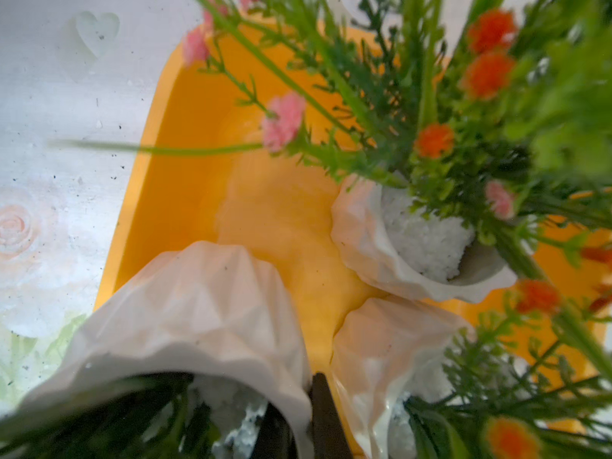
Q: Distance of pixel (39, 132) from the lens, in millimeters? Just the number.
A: 197
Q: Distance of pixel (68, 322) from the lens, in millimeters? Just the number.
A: 189
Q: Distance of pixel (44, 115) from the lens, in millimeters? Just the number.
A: 199
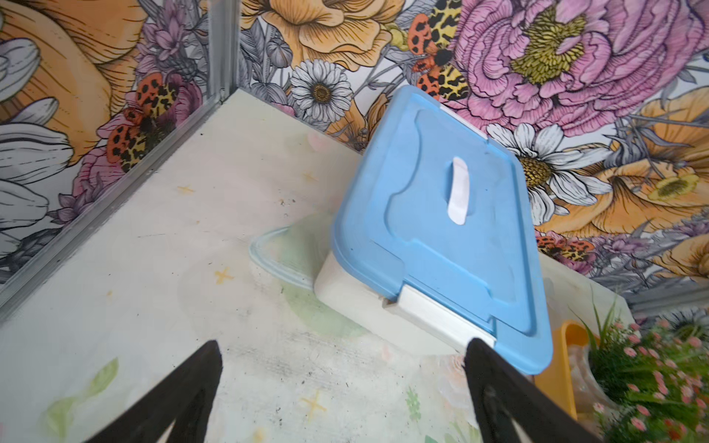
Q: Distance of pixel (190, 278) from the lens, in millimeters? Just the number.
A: 308
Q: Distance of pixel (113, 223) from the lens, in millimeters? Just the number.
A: 304
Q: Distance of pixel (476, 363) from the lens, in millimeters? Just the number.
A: 92
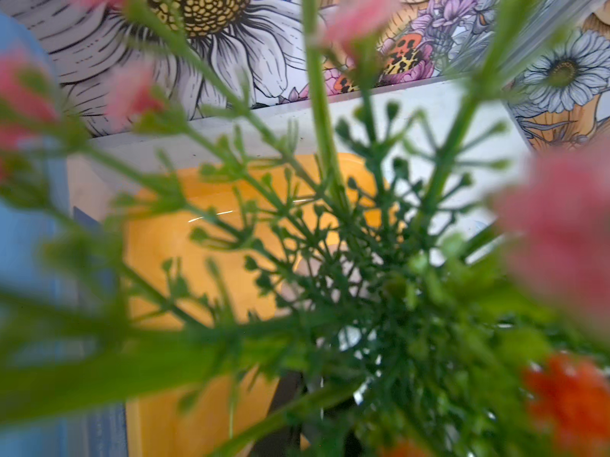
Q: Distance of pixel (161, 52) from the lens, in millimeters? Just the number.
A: 249
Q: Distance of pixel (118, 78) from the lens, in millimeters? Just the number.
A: 258
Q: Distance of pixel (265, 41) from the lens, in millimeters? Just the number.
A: 281
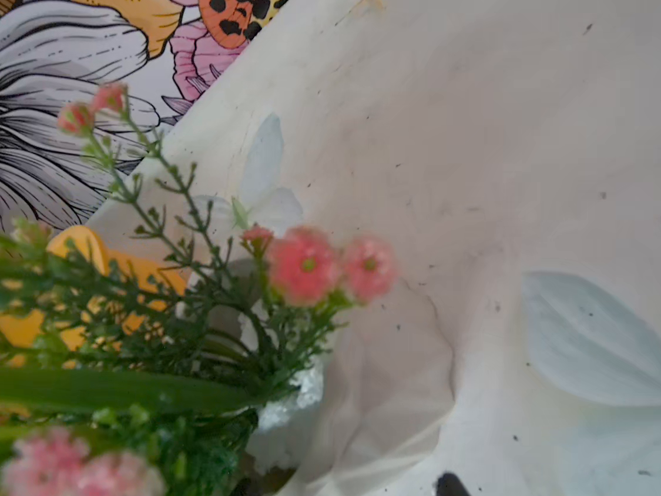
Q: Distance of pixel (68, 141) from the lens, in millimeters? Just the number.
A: 366
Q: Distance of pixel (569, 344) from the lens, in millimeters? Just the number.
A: 143
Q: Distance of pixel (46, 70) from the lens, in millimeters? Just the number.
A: 312
